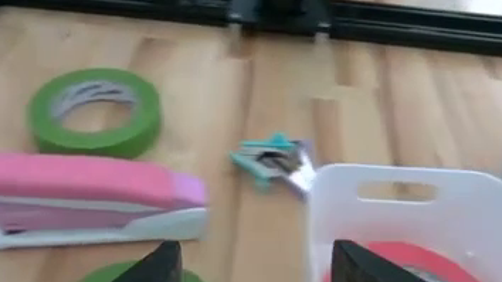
To get the pink stapler onto the green tape roll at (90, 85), is the required image direction down or up?
Answer: Up.
gripper right or left of the pink stapler?
Answer: Right.
So in this frame, is the gripper off to the right or the left of the green tape roll?
Answer: Right.
